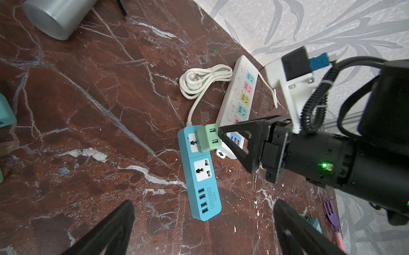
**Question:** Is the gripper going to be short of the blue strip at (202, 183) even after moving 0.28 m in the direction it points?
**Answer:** no

